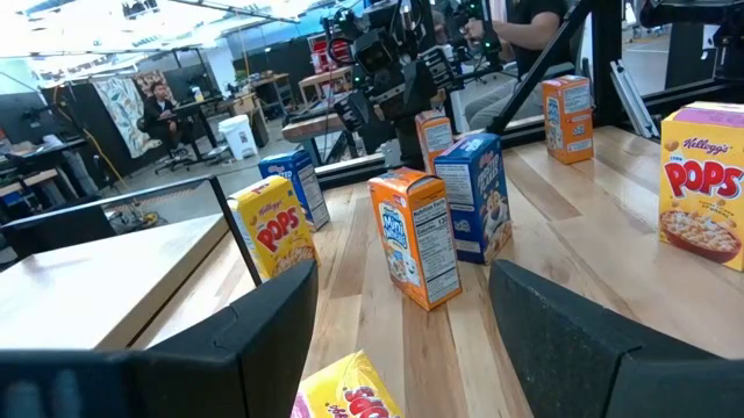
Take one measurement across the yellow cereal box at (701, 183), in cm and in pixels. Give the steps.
Actual span ≈ 13.2 cm
Edges: (701, 102), (701, 254)
Span in pixels = 254 − 102 = 152 px
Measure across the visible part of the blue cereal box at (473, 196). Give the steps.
Actual span ≈ 13.3 cm
Edges: (465, 138), (483, 263)
Span in pixels = √((483 − 465)² + (263 − 138)²) = 126 px
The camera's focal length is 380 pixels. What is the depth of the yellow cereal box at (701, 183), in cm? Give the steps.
Depth = focal length × actual span / span in pixels = 380 × 13.2 / 152 = 33.0 cm
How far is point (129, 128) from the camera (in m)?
4.110
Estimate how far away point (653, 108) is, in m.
0.688
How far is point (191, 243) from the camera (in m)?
0.266
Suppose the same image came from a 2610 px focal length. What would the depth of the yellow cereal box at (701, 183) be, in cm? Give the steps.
Depth = focal length × actual span / span in pixels = 2610 × 13.2 / 152 = 226.7 cm
